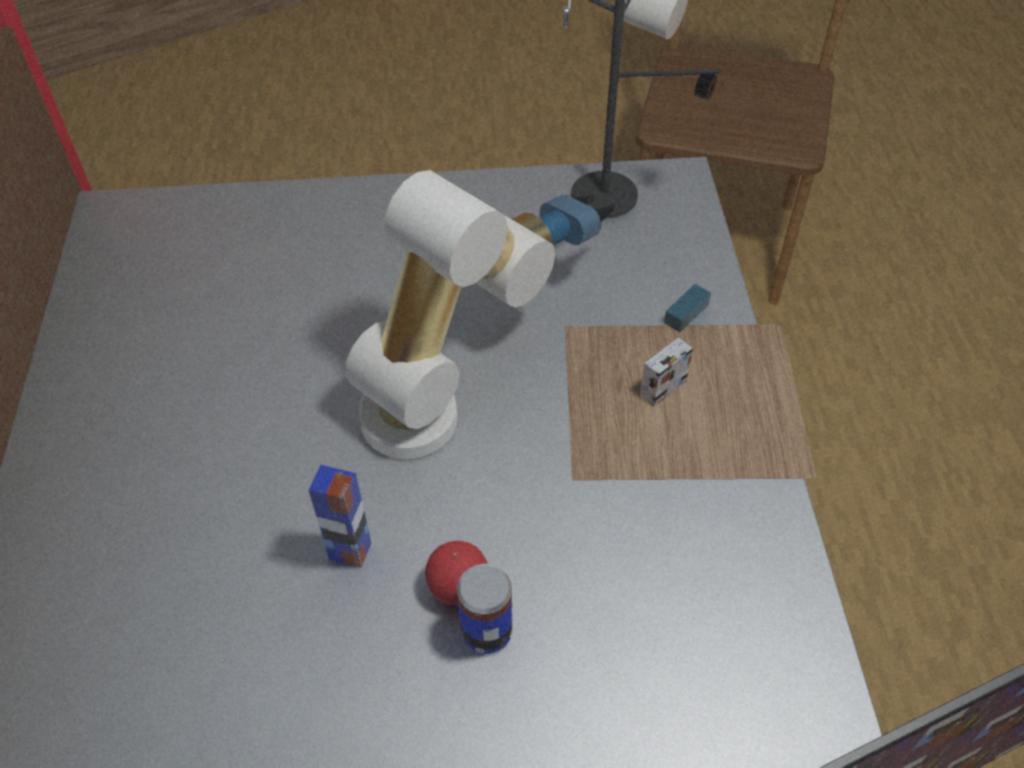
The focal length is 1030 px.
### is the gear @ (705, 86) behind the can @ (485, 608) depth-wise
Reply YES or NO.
YES

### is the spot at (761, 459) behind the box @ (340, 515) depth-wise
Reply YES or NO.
YES

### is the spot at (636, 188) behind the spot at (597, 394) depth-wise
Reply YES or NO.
YES

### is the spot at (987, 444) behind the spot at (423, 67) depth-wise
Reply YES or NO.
NO

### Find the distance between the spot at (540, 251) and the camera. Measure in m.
1.49 m

